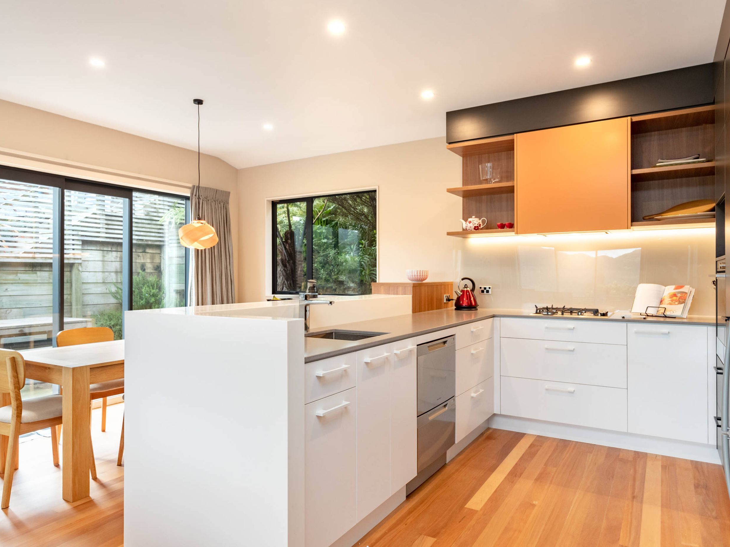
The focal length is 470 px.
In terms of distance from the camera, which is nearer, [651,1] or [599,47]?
[651,1]

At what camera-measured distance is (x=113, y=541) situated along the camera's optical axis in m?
2.10

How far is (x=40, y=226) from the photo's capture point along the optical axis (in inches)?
161

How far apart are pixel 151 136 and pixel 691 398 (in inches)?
198

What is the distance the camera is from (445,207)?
4.51m

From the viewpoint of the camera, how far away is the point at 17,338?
3.93 metres

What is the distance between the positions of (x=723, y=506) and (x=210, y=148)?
521cm

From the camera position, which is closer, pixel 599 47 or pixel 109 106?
pixel 599 47

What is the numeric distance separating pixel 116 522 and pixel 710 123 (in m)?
4.41

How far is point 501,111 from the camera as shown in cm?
378

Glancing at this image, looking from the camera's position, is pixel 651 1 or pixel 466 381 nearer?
pixel 651 1

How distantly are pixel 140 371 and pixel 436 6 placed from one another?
227 centimetres

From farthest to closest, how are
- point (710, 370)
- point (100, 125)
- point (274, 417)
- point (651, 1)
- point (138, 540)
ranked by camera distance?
point (100, 125) > point (710, 370) > point (651, 1) > point (138, 540) > point (274, 417)

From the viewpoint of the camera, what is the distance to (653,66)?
10.3 ft

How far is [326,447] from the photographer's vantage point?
1777mm

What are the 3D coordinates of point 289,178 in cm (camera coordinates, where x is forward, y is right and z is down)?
(554, -88, -112)

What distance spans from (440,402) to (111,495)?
73.4 inches

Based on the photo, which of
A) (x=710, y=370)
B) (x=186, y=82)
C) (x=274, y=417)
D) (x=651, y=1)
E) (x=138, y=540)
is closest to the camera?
(x=274, y=417)

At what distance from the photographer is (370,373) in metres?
2.07

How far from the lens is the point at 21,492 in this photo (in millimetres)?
2579

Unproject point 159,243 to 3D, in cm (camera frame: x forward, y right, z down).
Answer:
(517, -224, -33)

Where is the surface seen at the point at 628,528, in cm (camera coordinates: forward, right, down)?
(215, 120, 116)

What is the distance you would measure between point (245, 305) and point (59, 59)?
85.6 inches
